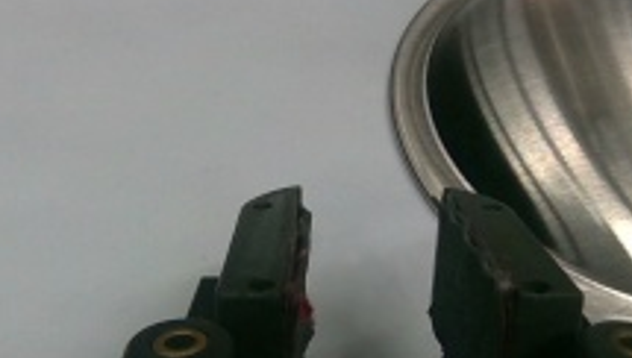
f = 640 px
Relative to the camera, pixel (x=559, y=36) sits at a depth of 17.2 cm.
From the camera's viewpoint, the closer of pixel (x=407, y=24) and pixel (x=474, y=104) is pixel (x=474, y=104).
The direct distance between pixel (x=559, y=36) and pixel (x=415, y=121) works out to 5.0 cm.
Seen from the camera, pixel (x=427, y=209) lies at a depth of 14.1 cm.
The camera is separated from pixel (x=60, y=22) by 18.7 cm.
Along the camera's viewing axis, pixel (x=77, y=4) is 19.2 cm out.
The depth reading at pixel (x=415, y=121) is 15.4 cm.
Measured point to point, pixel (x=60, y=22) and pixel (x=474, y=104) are 11.9 cm apart.
